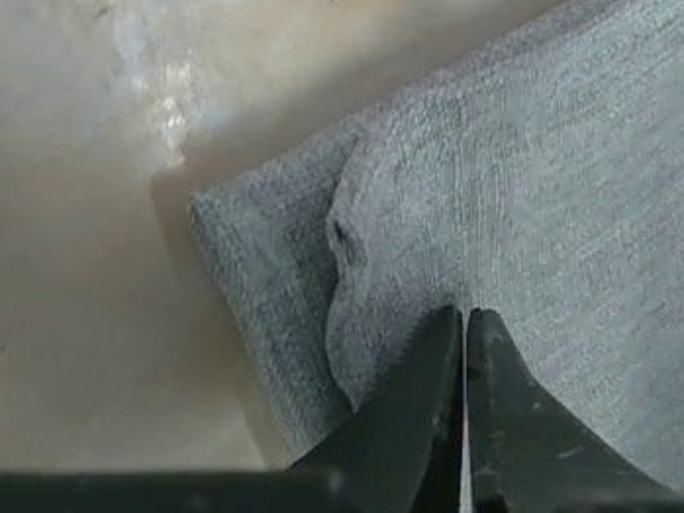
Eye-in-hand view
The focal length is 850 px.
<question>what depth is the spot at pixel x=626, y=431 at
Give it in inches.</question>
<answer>7.7 inches</answer>
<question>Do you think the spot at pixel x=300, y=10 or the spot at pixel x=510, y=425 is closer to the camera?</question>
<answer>the spot at pixel x=510, y=425</answer>
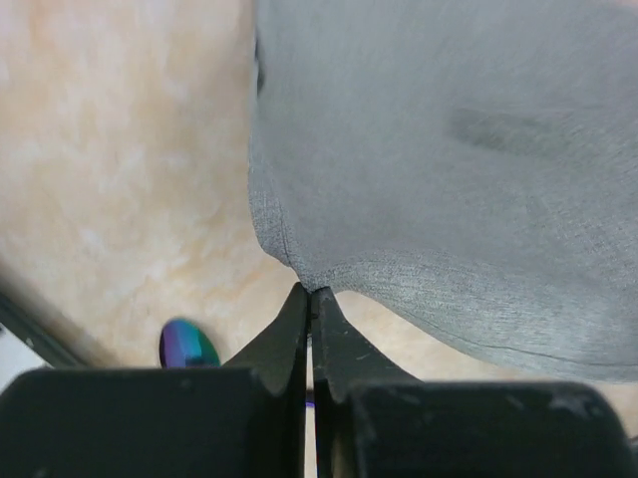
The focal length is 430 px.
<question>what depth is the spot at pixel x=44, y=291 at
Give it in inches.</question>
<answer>12.6 inches</answer>
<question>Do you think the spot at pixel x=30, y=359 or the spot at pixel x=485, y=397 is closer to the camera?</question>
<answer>the spot at pixel x=485, y=397</answer>
